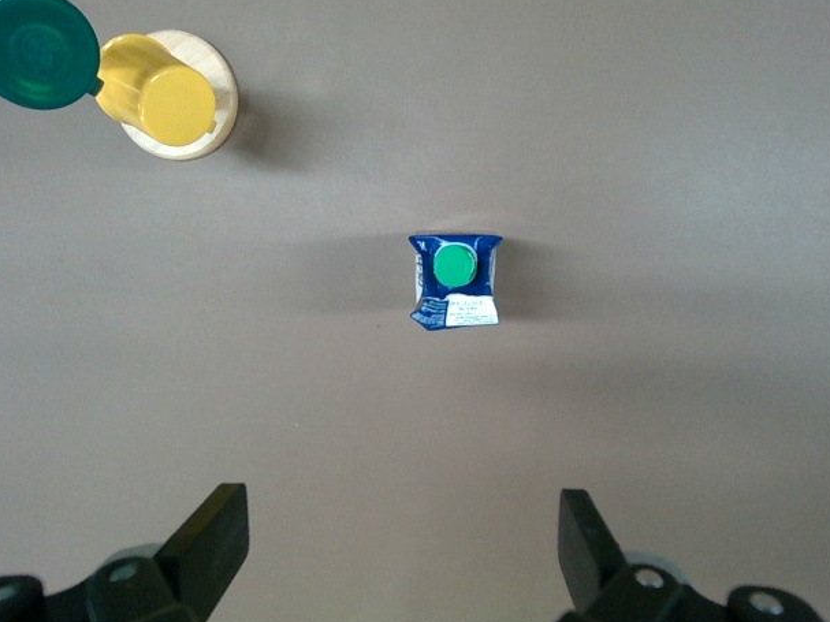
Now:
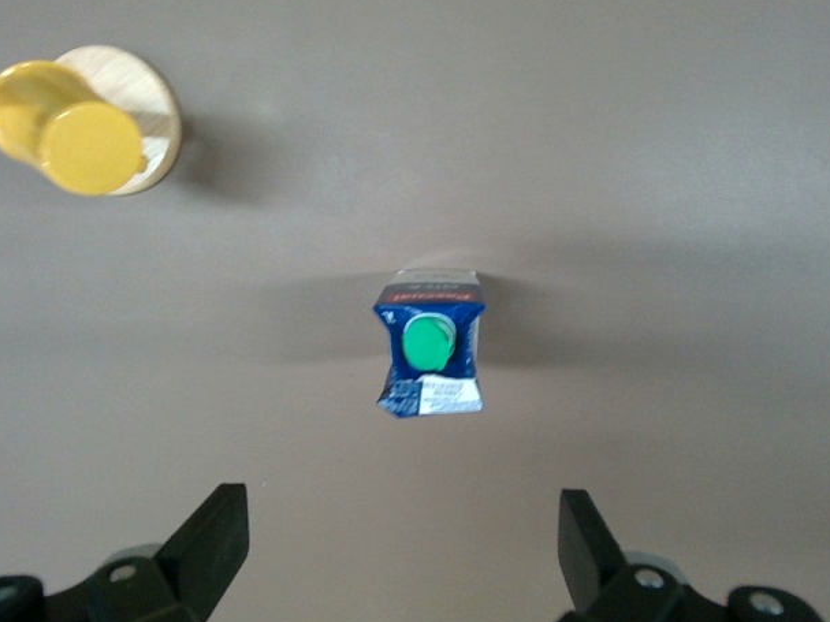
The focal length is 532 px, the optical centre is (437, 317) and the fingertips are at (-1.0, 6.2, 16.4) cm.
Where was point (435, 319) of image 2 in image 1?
[460, 246]
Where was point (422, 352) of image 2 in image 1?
[449, 272]
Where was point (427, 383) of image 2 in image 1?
[452, 301]
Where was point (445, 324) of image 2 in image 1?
[468, 251]
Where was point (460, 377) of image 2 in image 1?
[480, 295]
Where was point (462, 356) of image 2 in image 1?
[482, 278]
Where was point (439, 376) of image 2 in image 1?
[463, 295]
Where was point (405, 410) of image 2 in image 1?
[434, 323]
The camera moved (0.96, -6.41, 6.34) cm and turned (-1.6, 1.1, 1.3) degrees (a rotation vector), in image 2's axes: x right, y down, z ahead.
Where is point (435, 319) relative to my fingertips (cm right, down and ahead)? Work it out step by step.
Same point in image 1: (460, 246)
Lens distortion: small
Corrected for the turn = (460, 246) rotated by (1.6, -1.1, -1.3) degrees = (448, 230)
Parallax in y = 230 - 319 = -89 px
Pixels from centre = 230 - 317 = -87 px
Depth = (focal length × move down - pixels from centre × move ahead) / parallax = (532 × (-6.41) - (-87) × 6.34) / (-89) = (-3410.12 - (-551.58)) / (-89) = -2858.54 / (-89) = 32.1 cm
Right of the camera = (x - centre x) × depth / focal length = (435 - 437) × 32.1 / 532 = -0.1 cm
Down from the camera = (y - centre y) × depth / focal length = (319 - 317) × 32.1 / 532 = 0.1 cm
From the fingertips = (right, down, depth) - fingertips = (-0.1, 0.1, 32.1) - (-1.0, 6.2, 16.4) = (0.9, -6.1, 15.7) cm
Between the fingers? no
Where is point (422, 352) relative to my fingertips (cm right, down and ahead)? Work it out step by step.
Same point in image 1: (449, 272)
Lens distortion: small
Corrected for the turn = (449, 272) rotated by (1.6, -1.1, -1.3) degrees = (438, 257)
Parallax in y = 257 - 352 = -95 px
Pixels from centre = 257 - 317 = -60 px
Depth = (focal length × move down - pixels from centre × move ahead) / parallax = (532 × (-6.41) - (-60) × 6.34) / (-95) = (-3410.12 - (-380.4)) / (-95) = -3029.72 / (-95) = 31.9 cm
Right of the camera = (x - centre x) × depth / focal length = (422 - 437) × 31.9 / 532 = -0.9 cm
Down from the camera = (y - centre y) × depth / focal length = (352 - 317) × 31.9 / 532 = 2.1 cm
From the fingertips = (right, down, depth) - fingertips = (-0.9, 2.1, 31.9) - (-1.0, 6.2, 16.4) = (0.1, -4.1, 15.5) cm
Between the fingers? no
